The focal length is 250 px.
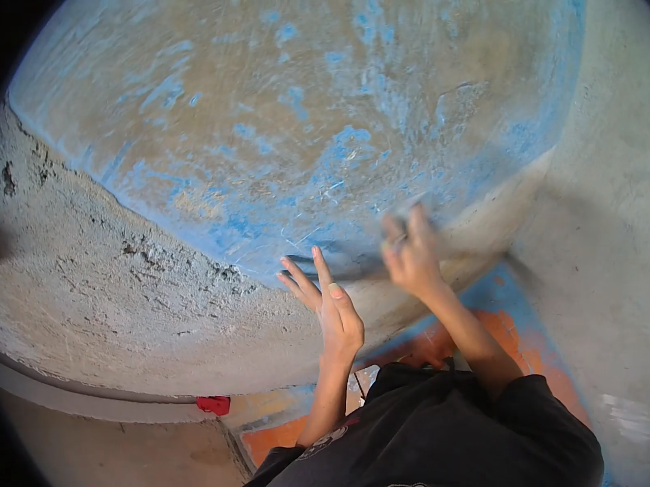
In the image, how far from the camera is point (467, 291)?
45.77 inches

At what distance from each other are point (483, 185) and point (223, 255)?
0.483 metres

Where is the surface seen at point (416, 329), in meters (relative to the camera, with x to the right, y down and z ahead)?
(0.479, 0.458, 1.216)

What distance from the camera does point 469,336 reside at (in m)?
0.334

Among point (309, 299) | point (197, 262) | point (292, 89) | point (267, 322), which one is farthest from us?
point (267, 322)

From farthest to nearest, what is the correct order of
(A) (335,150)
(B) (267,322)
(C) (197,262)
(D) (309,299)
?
1. (B) (267,322)
2. (D) (309,299)
3. (C) (197,262)
4. (A) (335,150)

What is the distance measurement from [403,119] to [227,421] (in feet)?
6.616

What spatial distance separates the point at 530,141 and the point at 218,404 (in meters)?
2.090

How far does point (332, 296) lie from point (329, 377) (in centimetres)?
13.3

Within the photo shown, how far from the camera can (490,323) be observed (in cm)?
106.8

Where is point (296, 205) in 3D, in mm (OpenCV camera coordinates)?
(-34, -44, 286)

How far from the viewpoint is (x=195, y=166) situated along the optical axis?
19.6 cm

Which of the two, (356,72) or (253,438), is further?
(253,438)

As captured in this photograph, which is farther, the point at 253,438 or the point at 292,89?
the point at 253,438

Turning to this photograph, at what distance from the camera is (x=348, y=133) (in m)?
0.238

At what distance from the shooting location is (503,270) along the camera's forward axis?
1079 mm

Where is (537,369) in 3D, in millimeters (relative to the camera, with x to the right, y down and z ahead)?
(1134, 690, 855)

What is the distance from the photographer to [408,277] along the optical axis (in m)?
0.393

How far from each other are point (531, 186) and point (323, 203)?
0.682 m

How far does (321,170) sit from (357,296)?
37.8 centimetres

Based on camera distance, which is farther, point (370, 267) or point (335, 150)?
point (370, 267)

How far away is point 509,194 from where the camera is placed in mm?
529

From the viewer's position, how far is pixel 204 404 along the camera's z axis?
1334mm
